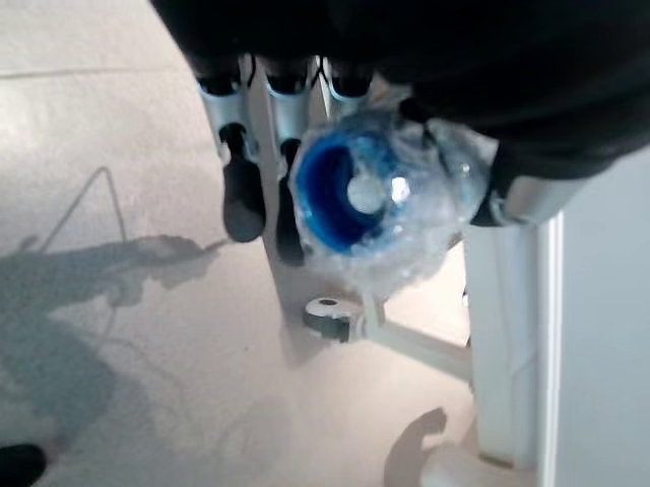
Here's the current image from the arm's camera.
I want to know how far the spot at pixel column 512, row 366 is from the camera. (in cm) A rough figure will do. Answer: 30
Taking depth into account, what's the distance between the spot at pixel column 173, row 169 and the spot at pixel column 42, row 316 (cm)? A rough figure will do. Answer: 28
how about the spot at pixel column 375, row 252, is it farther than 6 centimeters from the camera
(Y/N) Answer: Y
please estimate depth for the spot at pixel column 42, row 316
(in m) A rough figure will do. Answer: 0.44
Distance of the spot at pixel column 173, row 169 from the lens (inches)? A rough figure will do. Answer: 21
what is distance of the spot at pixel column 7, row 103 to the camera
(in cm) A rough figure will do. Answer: 40
